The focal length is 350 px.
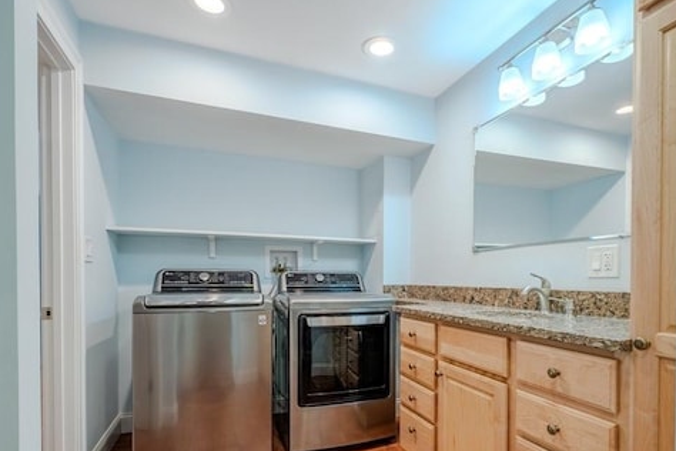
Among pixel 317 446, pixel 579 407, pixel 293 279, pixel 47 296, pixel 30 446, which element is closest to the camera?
pixel 30 446

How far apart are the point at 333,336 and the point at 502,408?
3.78 feet

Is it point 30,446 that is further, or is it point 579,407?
point 579,407

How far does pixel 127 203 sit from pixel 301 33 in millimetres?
1657

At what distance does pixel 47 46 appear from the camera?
5.41 ft

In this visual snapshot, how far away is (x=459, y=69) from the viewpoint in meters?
2.27

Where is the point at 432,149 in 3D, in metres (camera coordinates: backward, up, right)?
(-2.61, 0.55, 0.71)

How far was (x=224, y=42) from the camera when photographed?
2.07 meters

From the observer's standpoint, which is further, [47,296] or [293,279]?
[293,279]

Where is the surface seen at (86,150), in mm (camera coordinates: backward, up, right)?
(-1937, 368, -1271)

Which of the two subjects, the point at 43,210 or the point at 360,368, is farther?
the point at 360,368

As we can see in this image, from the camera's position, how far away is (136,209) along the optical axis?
260cm

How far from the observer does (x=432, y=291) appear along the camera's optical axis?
8.00 ft

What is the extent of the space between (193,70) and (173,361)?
5.16 ft

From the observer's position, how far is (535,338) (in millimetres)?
1090

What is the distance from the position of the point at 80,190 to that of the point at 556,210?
89.8 inches

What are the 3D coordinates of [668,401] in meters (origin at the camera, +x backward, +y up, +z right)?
(-0.76, -0.42, 0.79)

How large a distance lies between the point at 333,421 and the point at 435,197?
1637 mm

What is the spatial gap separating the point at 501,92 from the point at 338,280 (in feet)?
5.53

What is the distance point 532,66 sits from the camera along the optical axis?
1790 millimetres

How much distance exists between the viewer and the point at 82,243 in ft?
5.87

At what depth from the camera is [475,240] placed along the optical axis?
6.91 feet

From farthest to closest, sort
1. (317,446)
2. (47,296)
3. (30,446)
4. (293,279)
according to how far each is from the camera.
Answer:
(293,279) > (317,446) > (47,296) > (30,446)
